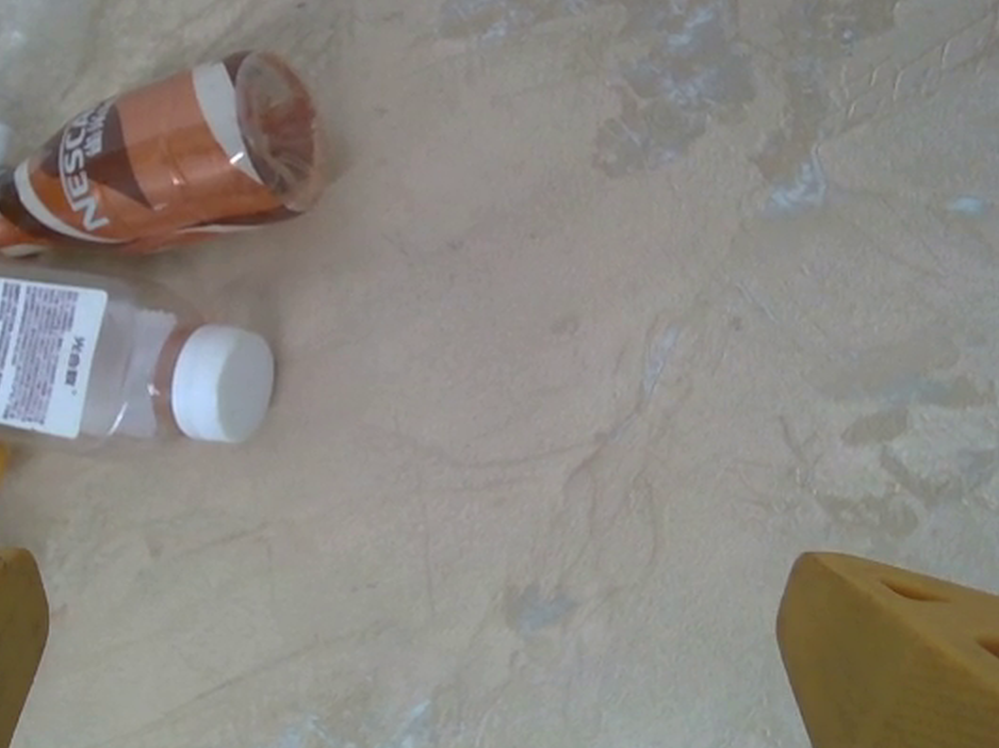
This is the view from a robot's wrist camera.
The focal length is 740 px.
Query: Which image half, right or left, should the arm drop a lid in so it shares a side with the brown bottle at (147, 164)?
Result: Left.
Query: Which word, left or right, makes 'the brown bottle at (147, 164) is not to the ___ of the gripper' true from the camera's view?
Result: Right.
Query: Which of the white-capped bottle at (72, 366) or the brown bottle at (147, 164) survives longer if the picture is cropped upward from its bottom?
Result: The brown bottle.
